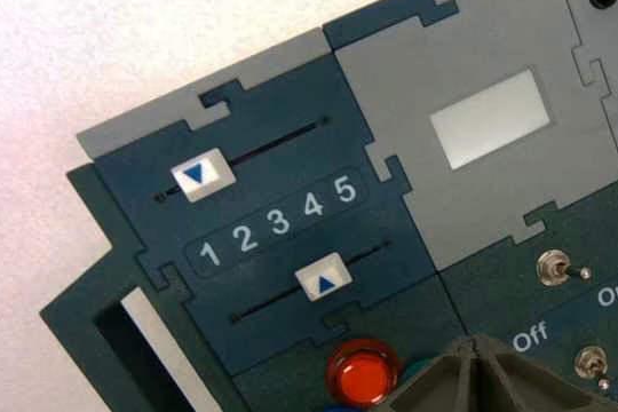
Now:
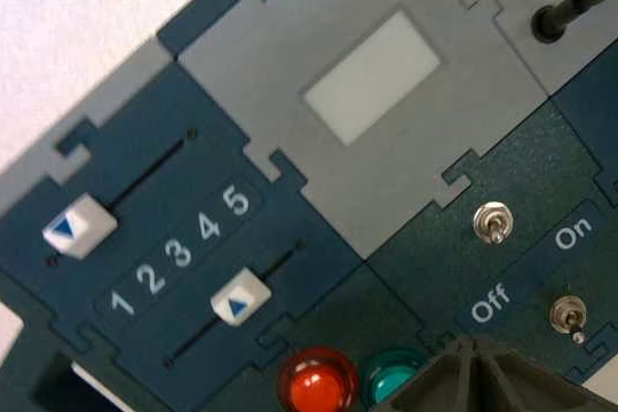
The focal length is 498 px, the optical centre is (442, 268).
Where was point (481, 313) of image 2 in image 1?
[521, 343]
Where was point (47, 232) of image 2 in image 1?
[177, 172]
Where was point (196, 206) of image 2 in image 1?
[307, 184]
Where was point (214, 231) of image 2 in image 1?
[317, 211]
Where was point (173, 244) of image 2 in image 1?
[276, 212]
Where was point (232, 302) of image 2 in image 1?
[323, 280]
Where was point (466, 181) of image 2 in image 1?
[541, 226]
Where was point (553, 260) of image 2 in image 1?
[591, 312]
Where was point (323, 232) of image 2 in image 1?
[410, 238]
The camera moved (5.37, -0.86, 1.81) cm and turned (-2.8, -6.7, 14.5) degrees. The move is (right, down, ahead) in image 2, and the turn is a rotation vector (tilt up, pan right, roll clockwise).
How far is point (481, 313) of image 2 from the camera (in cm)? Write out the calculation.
Same point in image 1: (521, 343)
Lens distortion: small
Corrected for the turn = (521, 343) rotated by (2.8, 6.7, -14.5) degrees = (595, 290)
Shift in x = 595 - 481 = 114 px
Pixels from centre = 595 - 442 = 153 px
Depth = (focal length · move right - pixels from centre · move ahead) / shift = (498 · 5.37 - 153 · 1.81) / 114 = (2674.26 - 276.93) / 114 = 2397.33 / 114 = 21.0 cm
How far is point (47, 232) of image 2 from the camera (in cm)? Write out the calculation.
Same point in image 1: (177, 172)
Lens distortion: small
Corrected for the turn = (177, 172) rotated by (2.8, 6.7, -14.5) degrees = (228, 212)
Shift in x = 228 - 47 = 181 px
Pixels from centre = 228 - 442 = -214 px
Depth = (focal length · move right - pixels from centre · move ahead) / shift = (498 · 5.37 - (-214) · 1.81) / 181 = (2674.26 - (-387.34)) / 181 = 3061.6 / 181 = 16.9 cm
